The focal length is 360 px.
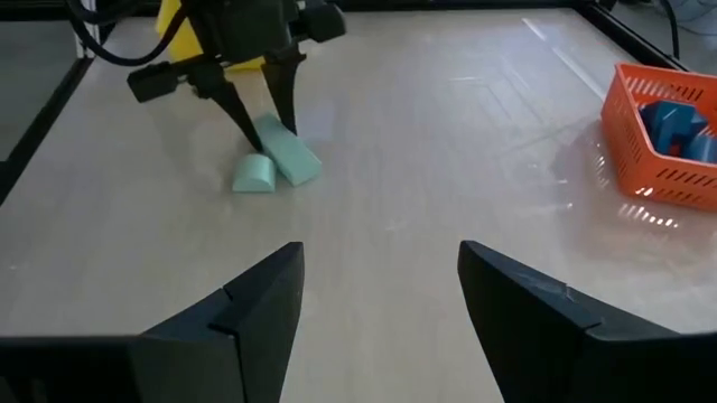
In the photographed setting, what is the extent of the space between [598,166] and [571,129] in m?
0.057

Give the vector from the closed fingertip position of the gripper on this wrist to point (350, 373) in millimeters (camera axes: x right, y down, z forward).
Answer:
(-14, 89, 113)

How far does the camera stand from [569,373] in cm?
6.2

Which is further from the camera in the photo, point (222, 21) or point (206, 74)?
point (206, 74)

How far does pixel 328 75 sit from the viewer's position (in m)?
0.443

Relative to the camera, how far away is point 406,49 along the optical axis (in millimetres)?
492

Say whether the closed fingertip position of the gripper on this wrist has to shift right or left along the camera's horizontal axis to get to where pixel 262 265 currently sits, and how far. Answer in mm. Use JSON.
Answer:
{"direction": "left", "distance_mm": 33}

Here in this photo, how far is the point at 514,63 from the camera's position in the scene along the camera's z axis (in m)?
0.478

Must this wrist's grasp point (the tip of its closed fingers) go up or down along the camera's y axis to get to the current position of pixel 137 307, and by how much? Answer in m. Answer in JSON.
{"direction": "down", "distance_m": 0.056}

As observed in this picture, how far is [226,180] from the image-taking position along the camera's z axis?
324 millimetres

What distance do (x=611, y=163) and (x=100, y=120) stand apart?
1.698 feet

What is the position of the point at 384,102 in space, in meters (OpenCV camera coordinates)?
(0.032, -0.107, 0.410)

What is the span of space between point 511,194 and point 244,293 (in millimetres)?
299

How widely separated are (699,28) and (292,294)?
3546 mm

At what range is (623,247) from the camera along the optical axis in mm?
290

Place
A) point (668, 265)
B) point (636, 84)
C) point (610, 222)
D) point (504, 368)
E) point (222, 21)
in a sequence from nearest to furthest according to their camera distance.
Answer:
1. point (504, 368)
2. point (222, 21)
3. point (668, 265)
4. point (610, 222)
5. point (636, 84)

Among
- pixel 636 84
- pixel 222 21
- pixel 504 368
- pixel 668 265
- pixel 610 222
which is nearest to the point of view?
pixel 504 368

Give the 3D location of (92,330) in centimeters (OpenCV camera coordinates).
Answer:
(-17.1, 8.6, 23.4)

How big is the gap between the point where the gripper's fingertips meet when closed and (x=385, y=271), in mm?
165

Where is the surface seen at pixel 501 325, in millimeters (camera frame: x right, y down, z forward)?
(34, 30, 84)

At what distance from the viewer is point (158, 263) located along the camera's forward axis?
268mm

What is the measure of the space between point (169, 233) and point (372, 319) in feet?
0.561

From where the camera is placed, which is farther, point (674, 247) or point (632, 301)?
point (674, 247)

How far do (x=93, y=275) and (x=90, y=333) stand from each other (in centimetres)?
4.5

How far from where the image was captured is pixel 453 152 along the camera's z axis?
35.8 centimetres

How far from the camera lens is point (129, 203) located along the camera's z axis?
303mm

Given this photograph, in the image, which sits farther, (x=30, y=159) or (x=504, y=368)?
(x=30, y=159)
